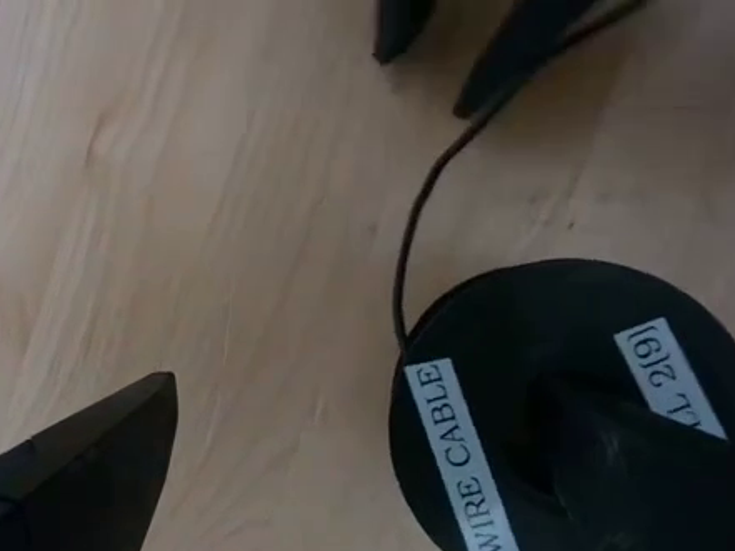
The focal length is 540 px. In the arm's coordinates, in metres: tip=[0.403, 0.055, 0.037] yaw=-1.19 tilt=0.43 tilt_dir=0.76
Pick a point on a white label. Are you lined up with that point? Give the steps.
White label: pixel (469, 480)
Going straight down, the gripper lands at: (363, 382)
Gap right in the picture: about 0.022 m
Gap up in the picture: about -0.014 m
Picture right, in the arm's axes = (cos(yaw), sin(yaw)) = (cos(-1.19), sin(-1.19)) = (0.372, -0.928)
Picture up, in the arm's axes = (-sin(yaw), cos(yaw)) = (0.928, 0.372)
Move = gap right * picture right + gap up * picture up = 0.022 * (0.372, -0.928) + (-0.014) * (0.928, 0.372) = (-0.005, -0.026) m
Target = tip + move = (0.403, 0.055) + (-0.005, -0.026) = (0.398, 0.029) m
Distance to move = sqrt((-0.005)^2 + (-0.026)^2) = 0.026 m
Lined up (within 0.02 m)? 0.026 >= 0.02, so no
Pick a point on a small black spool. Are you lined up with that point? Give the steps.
Small black spool: pixel (524, 325)
Going straight down, the gripper lands at: (363, 382)
Gap right in the picture: about 0.033 m
Gap up in the picture: about 0.015 m
Picture right, in the arm's axes = (cos(yaw), sin(yaw)) = (cos(-1.19), sin(-1.19)) = (0.372, -0.928)
Picture up, in the arm's axes = (-sin(yaw), cos(yaw)) = (0.928, 0.372)
Move = gap right * picture right + gap up * picture up = 0.033 * (0.372, -0.928) + 0.015 * (0.928, 0.372) = (0.026, -0.025) m
Target = tip + move = (0.403, 0.055) + (0.026, -0.025) = (0.429, 0.030) m
Distance to move = sqrt(0.026^2 + (-0.025)^2) = 0.036 m
Lined up (within 0.02 m)? 0.036 >= 0.02, so no
